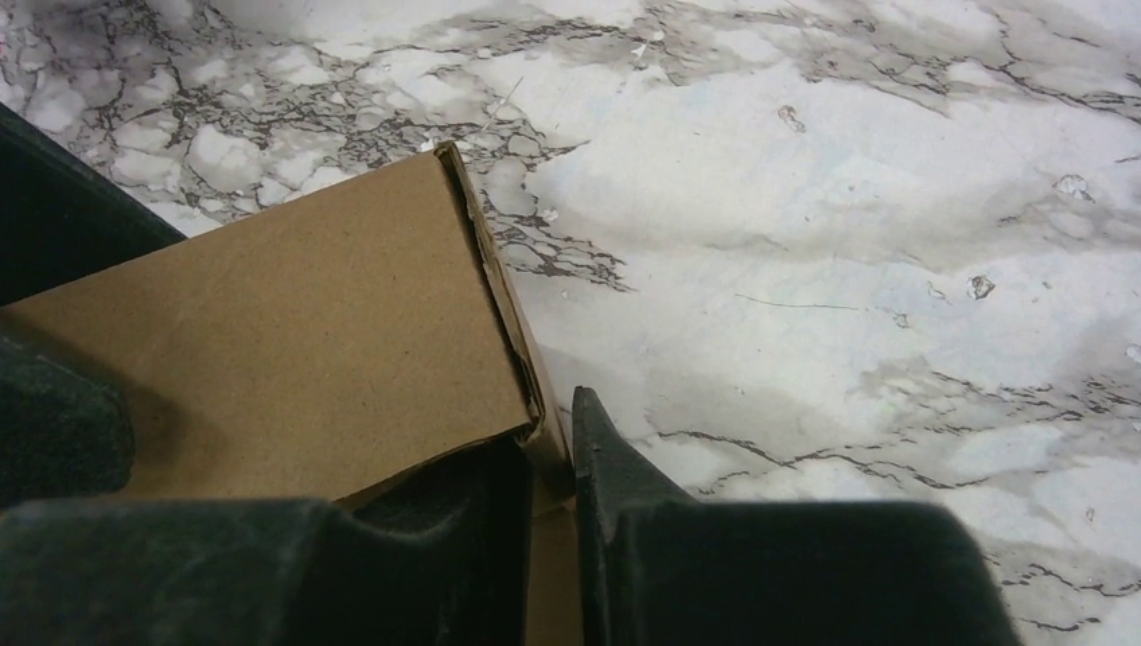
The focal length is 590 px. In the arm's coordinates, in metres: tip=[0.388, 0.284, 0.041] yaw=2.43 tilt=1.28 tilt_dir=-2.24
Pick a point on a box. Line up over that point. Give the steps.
Box: at (295, 349)
Spot straight below the gripper: (553, 400)
Gap right in the picture: about -0.024 m
Gap up in the picture: about -0.012 m (measured parallel to the ground, though from here the point appears above the landing spot)
Picture right, in the arm's axes = (cos(yaw), sin(yaw)) = (cos(2.43), sin(2.43)) = (-0.757, 0.653)
Picture up, in the arm's axes = (-sin(yaw), cos(yaw)) = (-0.653, -0.757)
Move = gap right * picture right + gap up * picture up = -0.024 * (-0.757, 0.653) + (-0.012) * (-0.653, -0.757) = (0.026, -0.007) m
Goal = tip + move = (0.388, 0.284) + (0.026, -0.007) = (0.414, 0.277) m
Distance to move = sqrt(0.026^2 + (-0.007)^2) = 0.027 m
Already lined up (within 0.02 m)? 0.027 >= 0.02, so no
